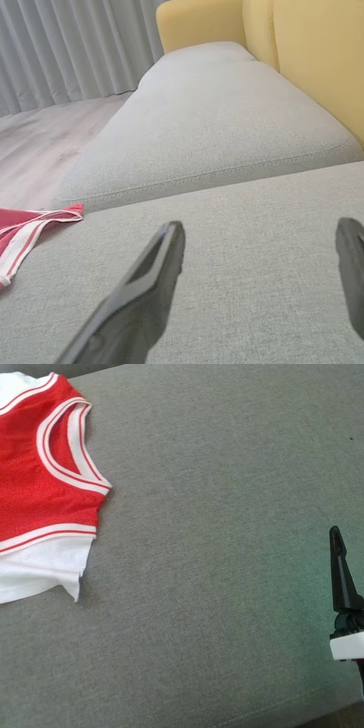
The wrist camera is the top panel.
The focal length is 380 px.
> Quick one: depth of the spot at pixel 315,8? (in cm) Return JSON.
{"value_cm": 87.3}
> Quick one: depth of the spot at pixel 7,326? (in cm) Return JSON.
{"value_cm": 29.6}
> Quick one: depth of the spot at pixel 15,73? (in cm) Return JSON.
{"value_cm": 391.5}
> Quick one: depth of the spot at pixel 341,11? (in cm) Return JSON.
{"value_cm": 69.6}
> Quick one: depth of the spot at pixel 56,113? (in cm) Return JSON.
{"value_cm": 355.1}
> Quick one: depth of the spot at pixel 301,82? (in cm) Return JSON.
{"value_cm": 113.6}
